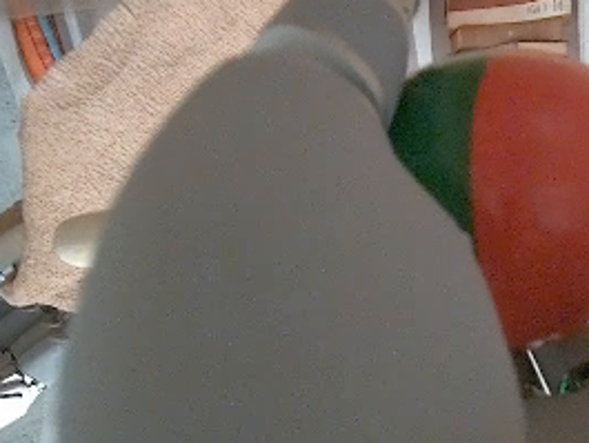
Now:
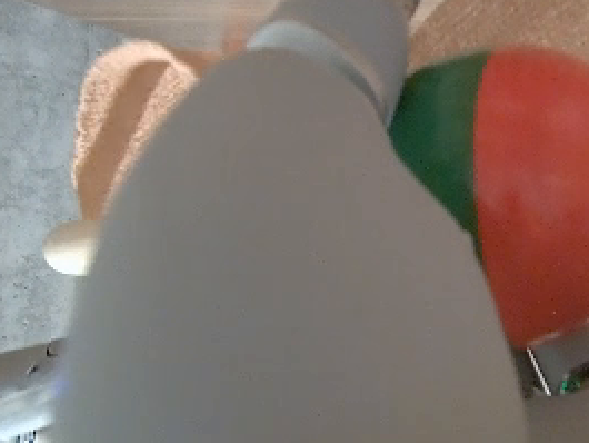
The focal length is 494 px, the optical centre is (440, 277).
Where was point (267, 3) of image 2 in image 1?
out of view
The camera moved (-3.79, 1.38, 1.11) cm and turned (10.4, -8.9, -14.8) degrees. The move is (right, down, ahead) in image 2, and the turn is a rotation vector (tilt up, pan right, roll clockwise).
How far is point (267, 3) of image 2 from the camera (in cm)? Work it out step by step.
In image 1: out of view, so can't triangulate
Estimated depth ≈ 47.9 cm
